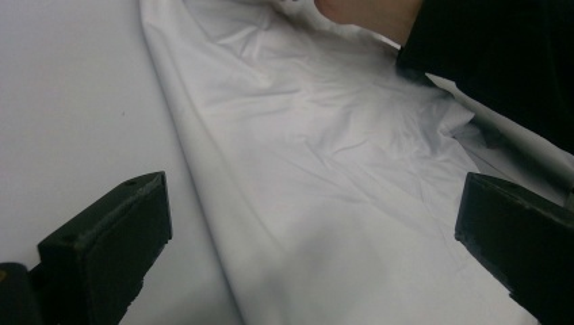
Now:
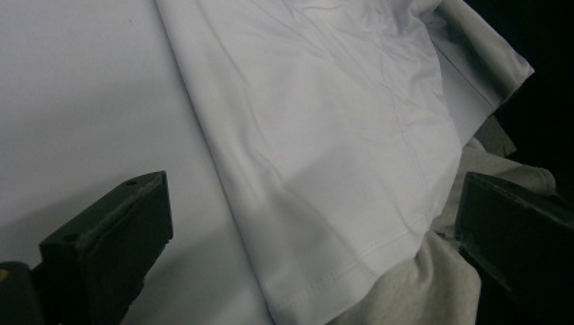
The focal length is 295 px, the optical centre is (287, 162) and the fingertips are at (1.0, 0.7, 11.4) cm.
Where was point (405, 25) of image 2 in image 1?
[437, 144]
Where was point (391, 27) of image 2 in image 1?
[424, 148]
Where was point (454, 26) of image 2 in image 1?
[488, 131]
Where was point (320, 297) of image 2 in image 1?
out of view
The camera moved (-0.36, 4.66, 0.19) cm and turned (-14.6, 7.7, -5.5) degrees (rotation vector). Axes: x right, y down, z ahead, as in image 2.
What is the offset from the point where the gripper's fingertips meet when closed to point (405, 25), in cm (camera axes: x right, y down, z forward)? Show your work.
In image 1: (437, 144)
Lens distortion: small
With the camera's turn undone = (437, 144) rotated by (14.6, -7.7, 5.5) degrees = (400, 82)
Parallax in y = 82 - 25 = 57 px
Pixels from centre = 82 - 162 = -80 px
Depth = (focal length * move down - pixels from centre * move ahead) / parallax = (295 * 4.66 - (-80) * 0.19) / 57 = (1374.7 - (-15.2)) / 57 = 1389.9 / 57 = 24.4 cm
Right of the camera ≈ 9.9 cm
Down from the camera ≈ -11.5 cm
From the fingertips = (right, down, depth) - fingertips = (9.9, -11.5, 24.4) - (1.0, 0.7, 11.4) = (8.9, -12.2, 13.0) cm
Between the fingers? no
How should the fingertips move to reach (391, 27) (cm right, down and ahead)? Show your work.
In image 1: (424, 148)
Lens distortion: small
With the camera's turn undone = (424, 148) rotated by (14.6, -7.7, 5.5) degrees = (387, 84)
Parallax in y = 84 - 27 = 57 px
Pixels from centre = 84 - 162 = -78 px
Depth = (focal length * move down - pixels from centre * move ahead) / parallax = (295 * 4.66 - (-78) * 0.19) / 57 = (1374.7 - (-14.82)) / 57 = 1389.52 / 57 = 24.4 cm
Right of the camera ≈ 8.8 cm
Down from the camera ≈ -11.3 cm
From the fingertips = (right, down, depth) - fingertips = (8.8, -11.3, 24.4) - (1.0, 0.7, 11.4) = (7.8, -12.0, 13.0) cm
Between the fingers? no
